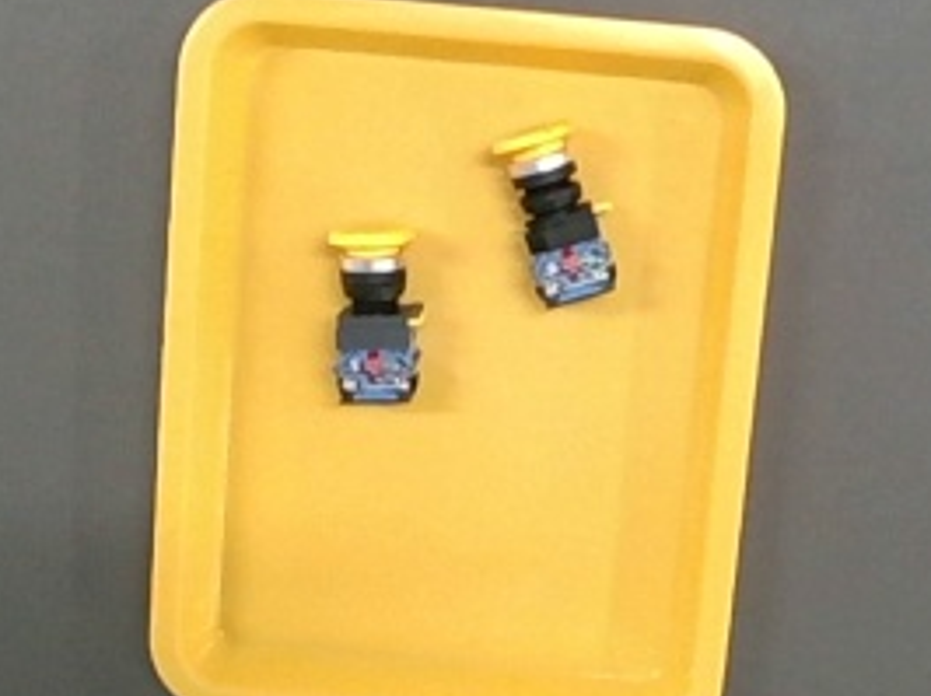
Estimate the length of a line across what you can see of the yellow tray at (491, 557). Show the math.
Real size ≈ 26.5 cm
Edge pixels: (166, 346), (755, 398)
Size in the image = √((755 - 166)² + (398 - 346)²) = 591 px
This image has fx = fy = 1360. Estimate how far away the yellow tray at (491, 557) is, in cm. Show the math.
Distance = focal length · real size / size in the image = 1360 · 26.5 / 591 = 61.0 cm
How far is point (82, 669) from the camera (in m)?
0.657
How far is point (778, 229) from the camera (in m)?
0.625
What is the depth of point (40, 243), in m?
0.632
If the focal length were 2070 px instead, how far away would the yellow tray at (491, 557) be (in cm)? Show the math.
Distance = focal length · real size / size in the image = 2070 · 26.5 / 591 = 92.8 cm
